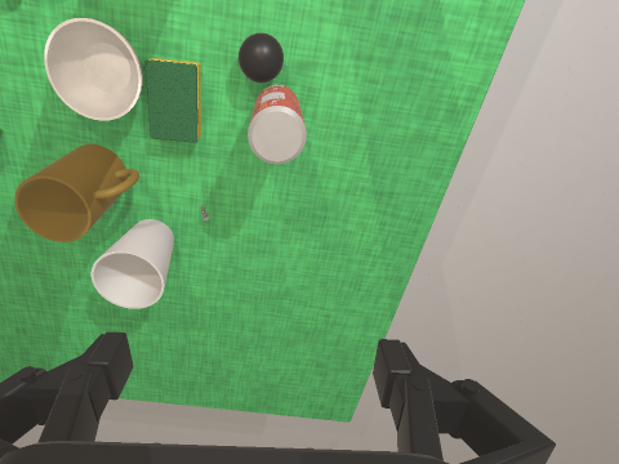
| farther of the spot at pixel (99, 32) and the spot at pixel (608, 134) | The spot at pixel (608, 134). |
| the spot at pixel (374, 66) or the ball at (261, 57) in front | The ball at (261, 57). |
| distance from the mug at (61, 204) to the bowl at (93, 68) | 166 mm. |
| the bowl at (93, 68) distance from lens | 400 mm. |
| range to the spot at pixel (462, 65) | 441 mm. |
| the mug at (61, 204) distance from viewpoint | 427 mm. |
| more distant: the cup at (134, 272) or the sponge at (174, 99) | The cup. |
